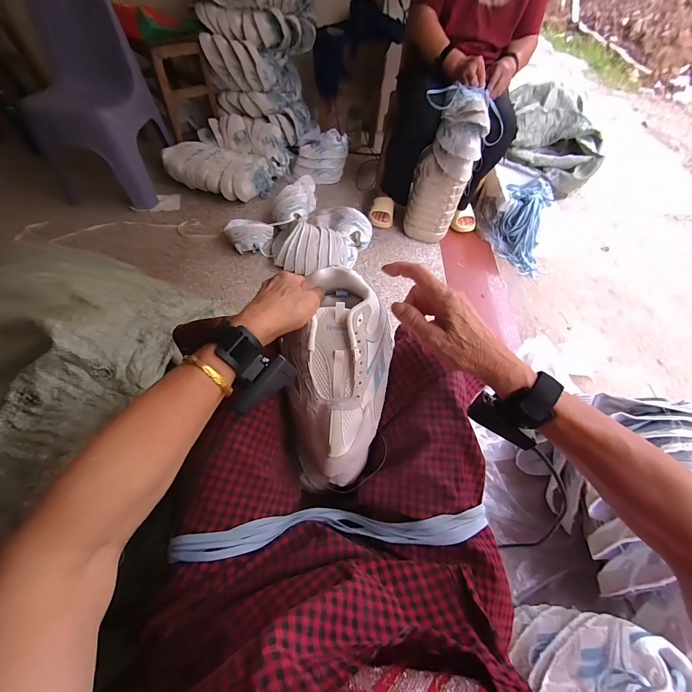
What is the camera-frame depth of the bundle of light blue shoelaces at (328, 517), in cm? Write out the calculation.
Edges: (169, 541), (487, 519)
Actual span across the line of sight ≈ 35.6 cm
Span in the image = √((487 − 169)² + (541 − 519)²) = 319 px
Focal length ≈ 310 px
Distance = focal length × actual span / span in the image = 310 × 35.6 / 319 = 34.6 cm
